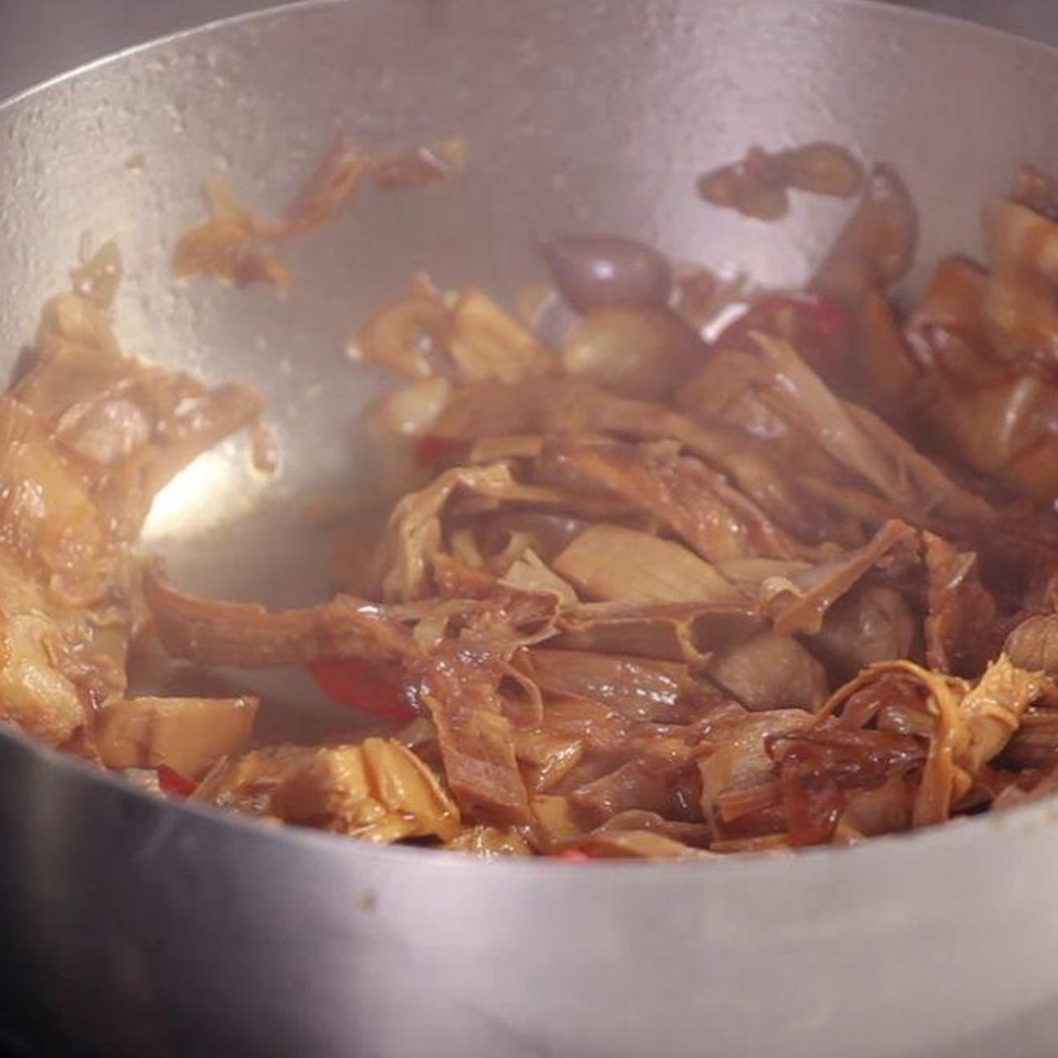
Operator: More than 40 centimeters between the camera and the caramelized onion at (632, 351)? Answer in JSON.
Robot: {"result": true}
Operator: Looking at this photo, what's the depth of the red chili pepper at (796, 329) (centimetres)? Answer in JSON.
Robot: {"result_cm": 62.6}
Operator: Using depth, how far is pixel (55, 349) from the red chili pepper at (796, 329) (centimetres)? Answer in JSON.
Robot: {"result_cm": 14.5}
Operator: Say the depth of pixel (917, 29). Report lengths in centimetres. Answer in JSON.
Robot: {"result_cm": 60.1}
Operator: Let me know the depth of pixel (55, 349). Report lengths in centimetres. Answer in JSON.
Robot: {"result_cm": 59.7}
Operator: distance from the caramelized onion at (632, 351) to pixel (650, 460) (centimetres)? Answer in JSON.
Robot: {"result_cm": 3.7}
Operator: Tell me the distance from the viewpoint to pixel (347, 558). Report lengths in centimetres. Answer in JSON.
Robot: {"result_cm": 60.5}
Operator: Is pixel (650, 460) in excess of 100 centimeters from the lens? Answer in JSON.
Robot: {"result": false}
